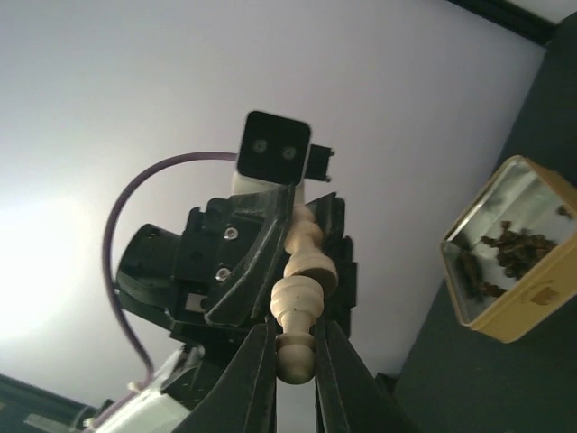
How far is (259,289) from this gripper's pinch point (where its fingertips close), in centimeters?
5.1

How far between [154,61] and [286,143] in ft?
1.863

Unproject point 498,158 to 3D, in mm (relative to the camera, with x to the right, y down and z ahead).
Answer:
(386, -107, 633)

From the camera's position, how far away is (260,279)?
14.0 centimetres

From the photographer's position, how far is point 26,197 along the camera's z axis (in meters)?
0.676

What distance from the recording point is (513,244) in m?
0.465

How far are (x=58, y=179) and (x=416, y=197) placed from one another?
0.696 meters

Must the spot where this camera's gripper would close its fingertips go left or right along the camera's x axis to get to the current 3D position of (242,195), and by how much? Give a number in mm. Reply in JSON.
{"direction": "left", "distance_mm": 24}

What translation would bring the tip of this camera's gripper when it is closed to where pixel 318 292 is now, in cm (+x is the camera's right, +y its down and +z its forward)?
(0.7, -1.2, 0.4)

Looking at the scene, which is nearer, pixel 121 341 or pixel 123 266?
pixel 123 266

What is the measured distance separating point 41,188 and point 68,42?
0.282 meters

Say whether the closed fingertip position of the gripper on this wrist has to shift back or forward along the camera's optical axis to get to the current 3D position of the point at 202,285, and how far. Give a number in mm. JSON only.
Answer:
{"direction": "forward", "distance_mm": 96}

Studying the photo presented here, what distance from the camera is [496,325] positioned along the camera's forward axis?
0.416 metres

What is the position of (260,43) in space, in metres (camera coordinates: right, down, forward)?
(-0.047, -0.327, 0.661)

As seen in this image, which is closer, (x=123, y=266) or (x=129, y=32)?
(x=123, y=266)

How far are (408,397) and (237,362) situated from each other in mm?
632

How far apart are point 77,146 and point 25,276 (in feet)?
0.912

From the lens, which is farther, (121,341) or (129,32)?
(121,341)

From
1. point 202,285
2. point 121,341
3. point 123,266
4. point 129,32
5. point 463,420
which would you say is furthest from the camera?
point 121,341

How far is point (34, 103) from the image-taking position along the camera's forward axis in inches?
26.18

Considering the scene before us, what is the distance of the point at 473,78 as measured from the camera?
26.49 inches

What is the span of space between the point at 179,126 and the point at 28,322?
19.48 inches

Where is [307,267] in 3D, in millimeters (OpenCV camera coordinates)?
(7, 15, 108)

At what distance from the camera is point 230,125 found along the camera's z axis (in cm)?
67.0

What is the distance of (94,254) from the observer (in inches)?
27.00

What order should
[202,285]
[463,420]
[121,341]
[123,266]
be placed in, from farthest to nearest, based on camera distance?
1. [121,341]
2. [463,420]
3. [123,266]
4. [202,285]

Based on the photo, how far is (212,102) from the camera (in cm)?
66.7
